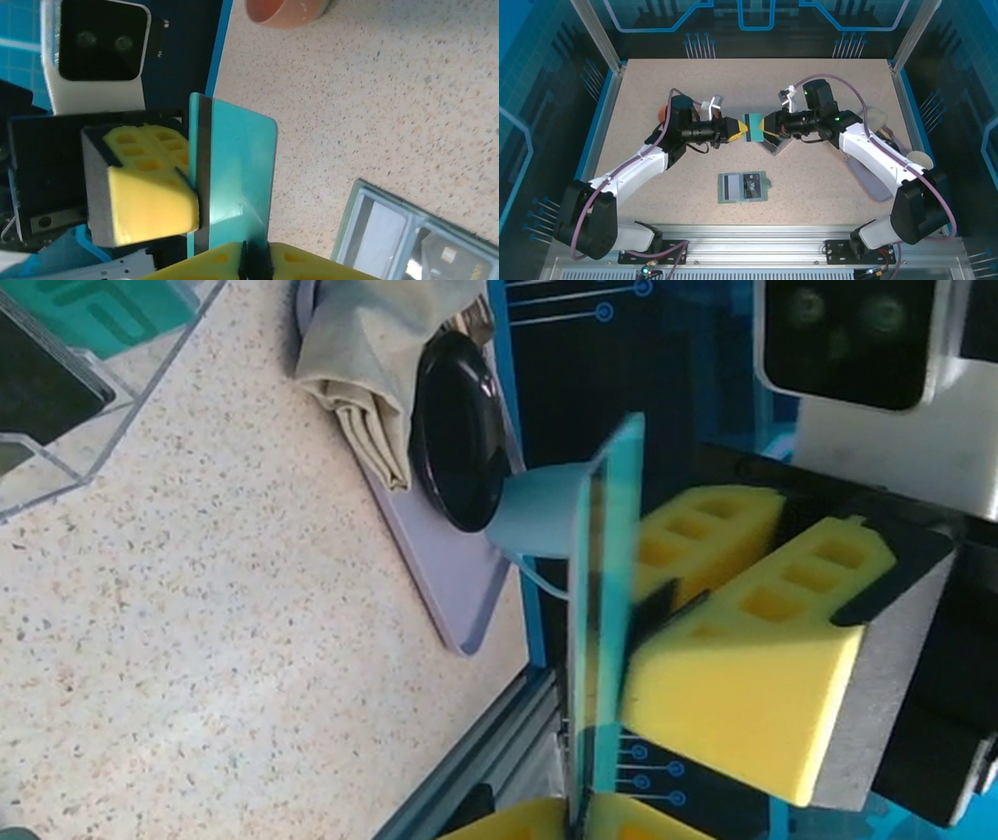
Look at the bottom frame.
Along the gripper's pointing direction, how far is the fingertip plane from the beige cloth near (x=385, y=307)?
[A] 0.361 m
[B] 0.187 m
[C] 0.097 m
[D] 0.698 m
[A] 0.361 m
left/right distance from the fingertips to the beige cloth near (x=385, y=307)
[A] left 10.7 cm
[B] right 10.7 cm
[A] left 10.7 cm
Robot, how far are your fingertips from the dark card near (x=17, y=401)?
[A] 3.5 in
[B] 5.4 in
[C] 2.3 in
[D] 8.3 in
[D] 8.3 in
